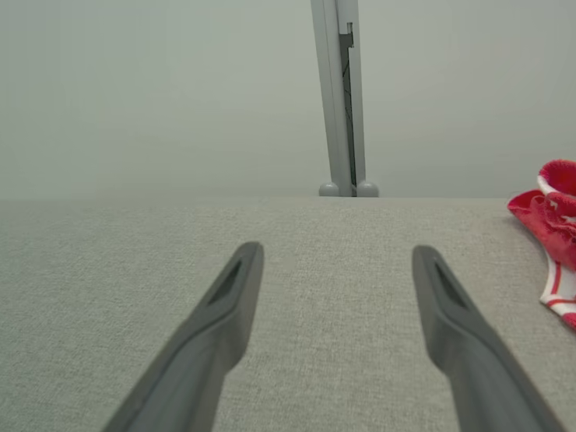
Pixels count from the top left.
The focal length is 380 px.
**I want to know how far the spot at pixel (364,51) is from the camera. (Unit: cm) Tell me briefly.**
Around 57.2cm.

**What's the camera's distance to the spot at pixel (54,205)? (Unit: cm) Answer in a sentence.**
It's about 49.2cm away.

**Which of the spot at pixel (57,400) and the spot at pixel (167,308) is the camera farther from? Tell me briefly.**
Looks like the spot at pixel (167,308).

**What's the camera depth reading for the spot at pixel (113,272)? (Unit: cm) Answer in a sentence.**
That's 32.3cm.

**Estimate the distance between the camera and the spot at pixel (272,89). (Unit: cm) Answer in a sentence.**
It's roughly 64.3cm from the lens.

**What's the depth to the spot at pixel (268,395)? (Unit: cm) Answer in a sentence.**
The spot at pixel (268,395) sits about 19.8cm away.

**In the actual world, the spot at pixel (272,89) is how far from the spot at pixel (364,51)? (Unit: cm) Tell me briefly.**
Around 16.1cm.

